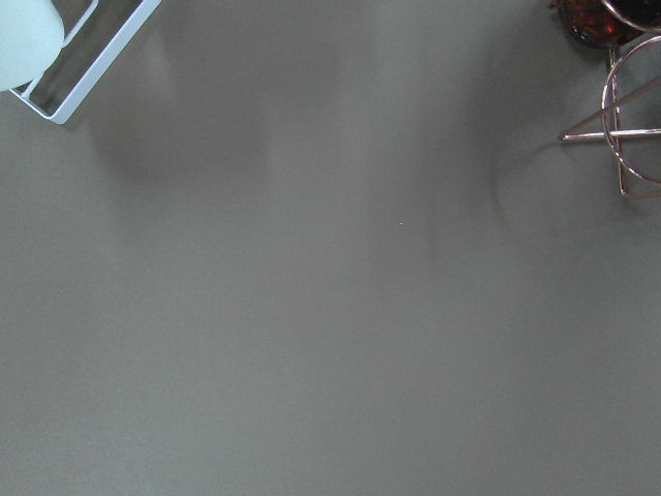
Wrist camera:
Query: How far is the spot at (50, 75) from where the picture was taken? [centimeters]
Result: approx. 34.1 cm
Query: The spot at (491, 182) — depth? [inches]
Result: approx. 13.2 in
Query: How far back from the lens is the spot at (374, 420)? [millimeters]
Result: approx. 337 mm
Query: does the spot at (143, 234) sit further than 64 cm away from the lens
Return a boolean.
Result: false
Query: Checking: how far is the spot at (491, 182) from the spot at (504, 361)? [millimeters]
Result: approx. 125 mm
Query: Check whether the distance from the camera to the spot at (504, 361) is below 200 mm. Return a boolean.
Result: false
